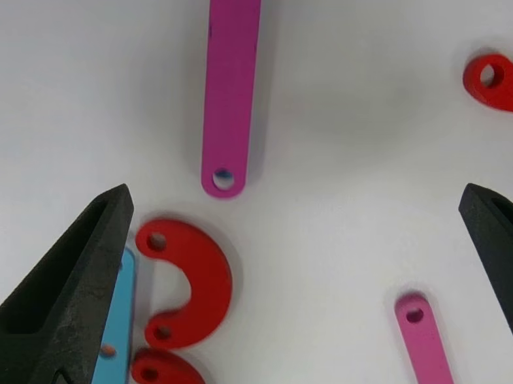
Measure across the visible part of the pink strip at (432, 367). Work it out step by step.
Real span ≈ 1.8 cm
Endpoints: (415, 373), (448, 363)
Apparent span = sqrt((448 - 415)^2 + (373 - 363)^2) = 34 px
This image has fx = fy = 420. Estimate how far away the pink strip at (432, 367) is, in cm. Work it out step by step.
Depth = focal length * real span / apparent span = 420 * 1.8 / 34 = 22.2 cm
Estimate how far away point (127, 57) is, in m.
0.180
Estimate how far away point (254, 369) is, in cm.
23.1
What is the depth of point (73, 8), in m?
0.175
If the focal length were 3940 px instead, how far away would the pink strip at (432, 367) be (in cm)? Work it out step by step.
Depth = focal length * real span / apparent span = 3940 * 1.8 / 34 = 208.6 cm
